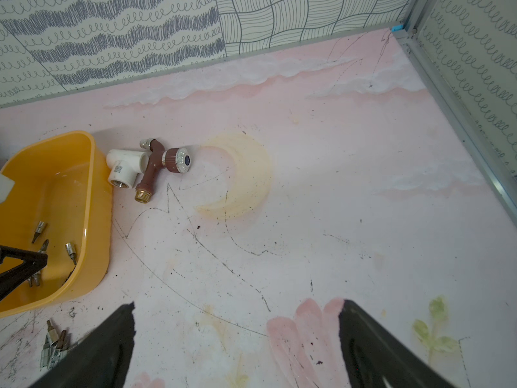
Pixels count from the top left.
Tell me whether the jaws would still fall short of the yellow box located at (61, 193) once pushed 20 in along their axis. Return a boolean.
False
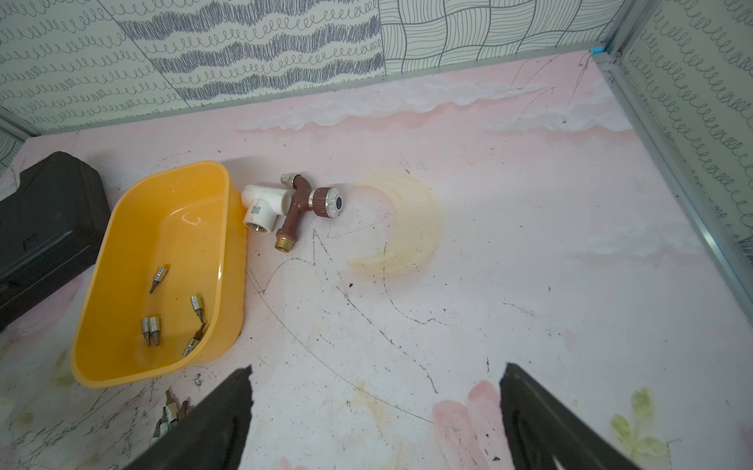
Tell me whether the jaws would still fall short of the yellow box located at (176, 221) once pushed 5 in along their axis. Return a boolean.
True
